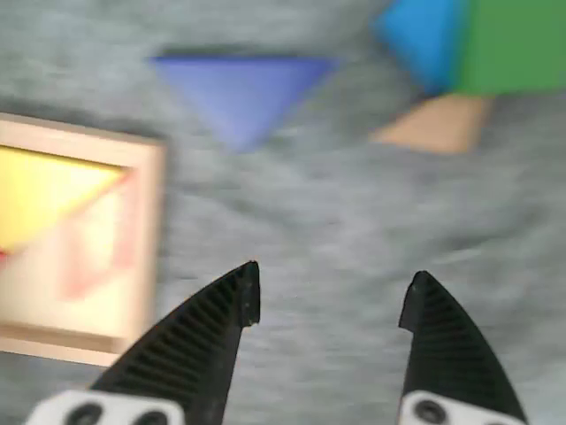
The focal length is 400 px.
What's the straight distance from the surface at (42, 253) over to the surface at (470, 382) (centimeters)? 18.4
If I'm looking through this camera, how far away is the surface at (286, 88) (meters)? 0.144
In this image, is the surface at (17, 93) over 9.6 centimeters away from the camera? Yes
